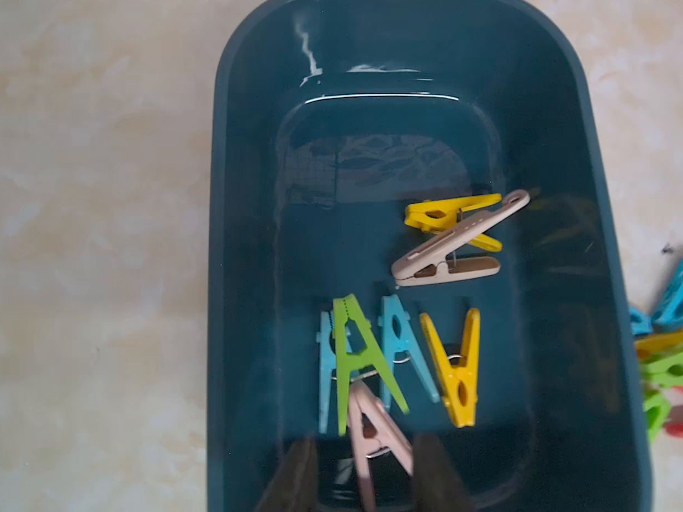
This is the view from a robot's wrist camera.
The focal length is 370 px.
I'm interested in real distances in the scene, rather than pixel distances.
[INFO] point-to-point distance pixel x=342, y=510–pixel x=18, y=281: 19.7 cm
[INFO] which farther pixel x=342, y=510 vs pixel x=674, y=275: pixel x=674, y=275
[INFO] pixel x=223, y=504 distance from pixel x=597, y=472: 14.9 cm
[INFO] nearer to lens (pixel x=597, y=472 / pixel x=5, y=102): pixel x=597, y=472
